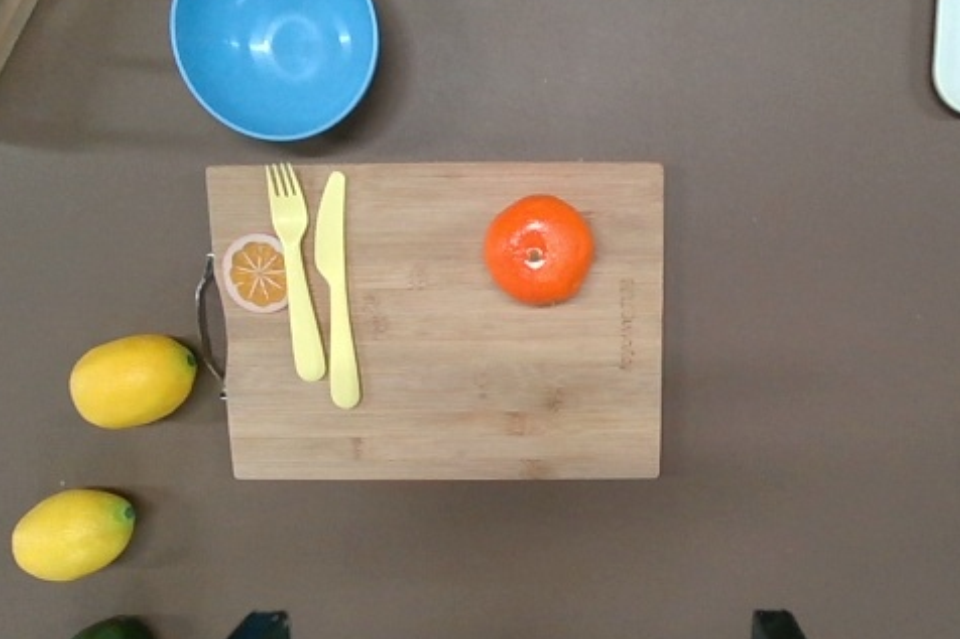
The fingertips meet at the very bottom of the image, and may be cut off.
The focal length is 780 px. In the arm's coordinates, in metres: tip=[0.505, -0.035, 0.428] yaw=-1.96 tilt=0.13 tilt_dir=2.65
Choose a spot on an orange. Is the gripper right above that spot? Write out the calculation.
Orange: pixel (537, 238)
Spot straight below the gripper: (566, 295)
Gap right in the picture ≈ -0.016 m
Gap up in the picture ≈ 0.047 m
Picture right, in the arm's axes = (cos(yaw), sin(yaw)) = (cos(-1.96), sin(-1.96)) = (-0.379, -0.925)
Picture up, in the arm's axes = (-sin(yaw), cos(yaw)) = (0.925, -0.379)
Move = gap right × picture right + gap up × picture up = -0.016 × (-0.379, -0.925) + 0.047 × (0.925, -0.379) = (0.050, -0.003) m
New position = tip + move = (0.505, -0.035) + (0.050, -0.003) = (0.555, -0.038) m
Length of the move = √(0.050² + (-0.003)²) = 0.050 m
Lined up (within 0.02 m)? 0.050 ≥ 0.02, so no
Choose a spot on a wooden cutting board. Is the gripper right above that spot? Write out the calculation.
Wooden cutting board: pixel (489, 386)
Spot straight below the gripper: (566, 295)
Gap right in the picture ≈ -0.059 m
Gap up in the picture ≈ -0.066 m
Picture right, in the arm's axes = (cos(yaw), sin(yaw)) = (cos(-1.96), sin(-1.96)) = (-0.379, -0.925)
Picture up, in the arm's axes = (-sin(yaw), cos(yaw)) = (0.925, -0.379)
Move = gap right × picture right + gap up × picture up = -0.059 × (-0.379, -0.925) + (-0.066) × (0.925, -0.379) = (-0.039, 0.080) m
New position = tip + move = (0.505, -0.035) + (-0.039, 0.080) = (0.466, 0.045) m
Length of the move = √((-0.039)² + 0.080²) = 0.089 m
Lined up (within 0.02 m)? 0.089 ≥ 0.02, so no
